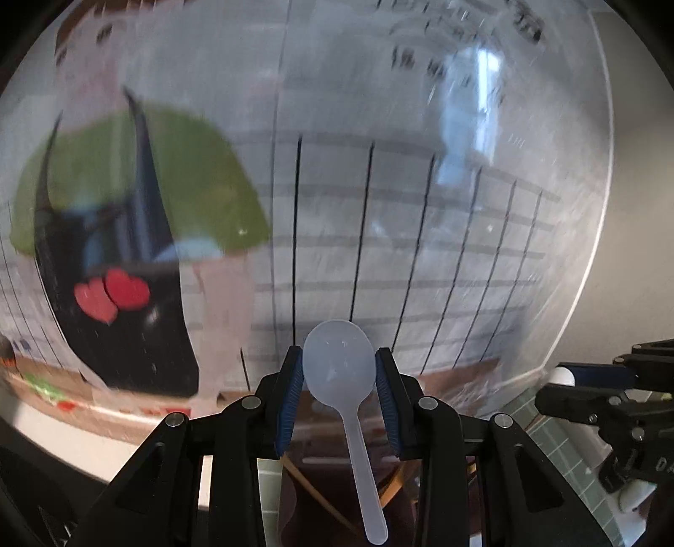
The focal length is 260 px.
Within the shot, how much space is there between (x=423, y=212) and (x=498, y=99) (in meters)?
0.112

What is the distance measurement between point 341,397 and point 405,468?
0.107 metres

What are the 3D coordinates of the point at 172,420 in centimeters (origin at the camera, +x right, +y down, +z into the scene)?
(-5.5, 4.5, 6.4)

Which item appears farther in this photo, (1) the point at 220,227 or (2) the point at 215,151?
(1) the point at 220,227

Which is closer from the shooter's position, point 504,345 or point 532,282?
point 532,282

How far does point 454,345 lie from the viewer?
227 mm

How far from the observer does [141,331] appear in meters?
0.155

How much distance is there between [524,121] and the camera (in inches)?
5.28

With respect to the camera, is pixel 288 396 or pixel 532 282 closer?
pixel 288 396

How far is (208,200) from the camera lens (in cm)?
12.8

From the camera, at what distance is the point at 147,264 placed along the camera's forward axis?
135mm

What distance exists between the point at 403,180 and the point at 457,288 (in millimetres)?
100

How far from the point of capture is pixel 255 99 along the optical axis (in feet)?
0.351

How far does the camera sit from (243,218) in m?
0.138

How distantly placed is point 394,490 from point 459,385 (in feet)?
0.508

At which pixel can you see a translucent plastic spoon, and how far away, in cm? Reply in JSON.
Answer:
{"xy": [341, 362], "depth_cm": 12.4}

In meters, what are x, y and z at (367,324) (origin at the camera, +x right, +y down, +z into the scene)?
(0.022, 0.030, 0.191)

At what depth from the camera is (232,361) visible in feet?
0.602
